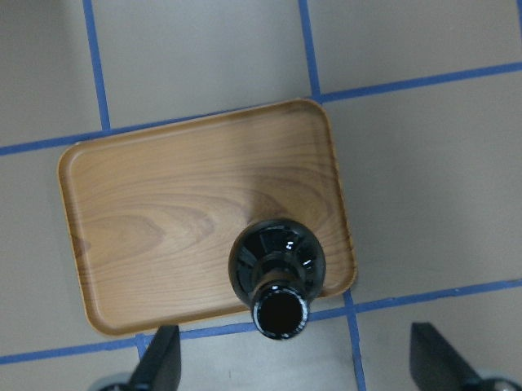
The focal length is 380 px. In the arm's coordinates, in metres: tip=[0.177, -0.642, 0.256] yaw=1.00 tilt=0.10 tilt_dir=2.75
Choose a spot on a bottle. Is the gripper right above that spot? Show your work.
Bottle: pixel (276, 261)
Spot straight below the gripper: (286, 297)
Error right in the picture ≈ -0.006 m
Error up in the picture ≈ 0.011 m
Picture right, in the arm's axes = (cos(yaw), sin(yaw)) = (cos(1.00), sin(1.00)) = (0.540, 0.841)
Picture up, in the arm's axes = (-sin(yaw), cos(yaw)) = (-0.841, 0.540)
Move = error right × picture right + error up × picture up = -0.006 × (0.540, 0.841) + 0.011 × (-0.841, 0.540) = (-0.012, 0.001) m
Goal = tip + move = (0.177, -0.642) + (-0.012, 0.001) = (0.165, -0.641) m
Distance to move = √((-0.012)² + 0.001²) = 0.012 m
Lined up (within 0.02 m)? 0.012 < 0.02, so yes
